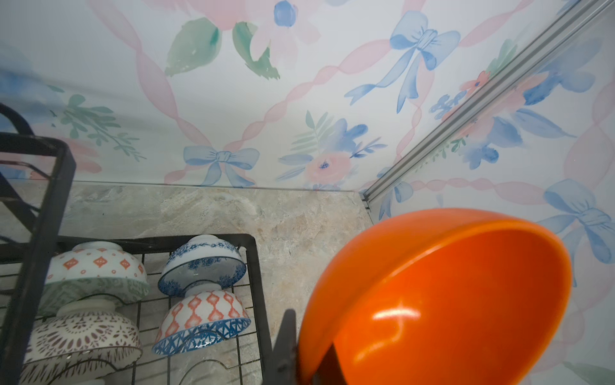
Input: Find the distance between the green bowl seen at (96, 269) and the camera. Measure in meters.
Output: 0.226
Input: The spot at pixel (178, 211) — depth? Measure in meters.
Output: 0.414
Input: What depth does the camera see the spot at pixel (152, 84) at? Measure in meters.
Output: 0.294
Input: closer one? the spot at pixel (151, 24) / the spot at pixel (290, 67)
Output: spot at pixel (151, 24)
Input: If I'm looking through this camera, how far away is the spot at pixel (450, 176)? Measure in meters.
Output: 0.562
